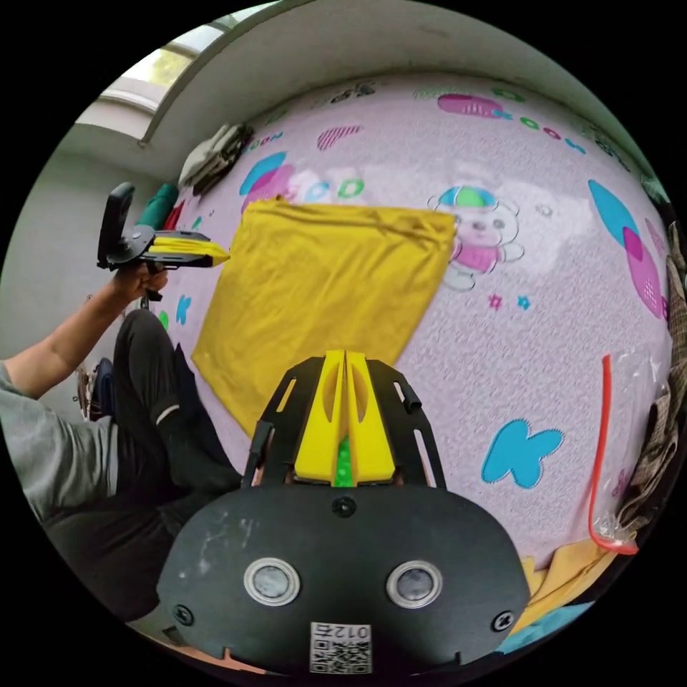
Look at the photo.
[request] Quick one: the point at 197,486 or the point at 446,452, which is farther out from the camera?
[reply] the point at 197,486
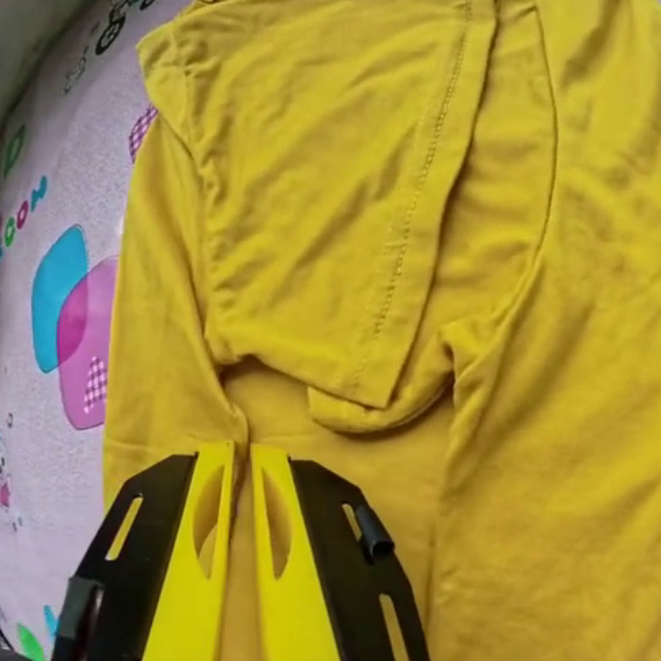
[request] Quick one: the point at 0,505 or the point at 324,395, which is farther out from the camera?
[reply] the point at 0,505
